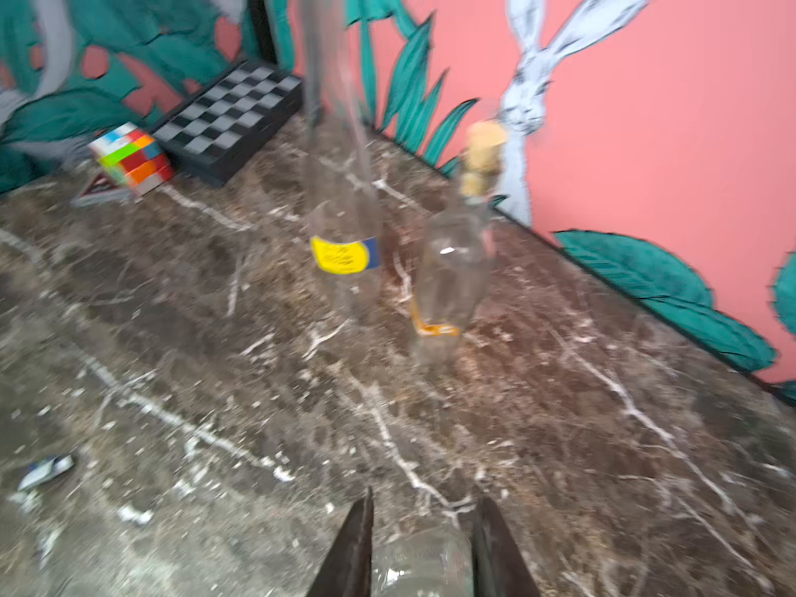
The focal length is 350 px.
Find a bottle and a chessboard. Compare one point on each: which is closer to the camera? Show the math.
Bottle: at (459, 249), depth: about 25.3 cm
Chessboard: at (209, 136), depth: about 51.9 cm
Depths: 25.3 < 51.9
Closer: bottle
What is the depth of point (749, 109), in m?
0.339
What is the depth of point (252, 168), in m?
0.548
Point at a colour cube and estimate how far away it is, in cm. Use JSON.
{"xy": [130, 155], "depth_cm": 46.3}
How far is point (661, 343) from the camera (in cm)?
47.6
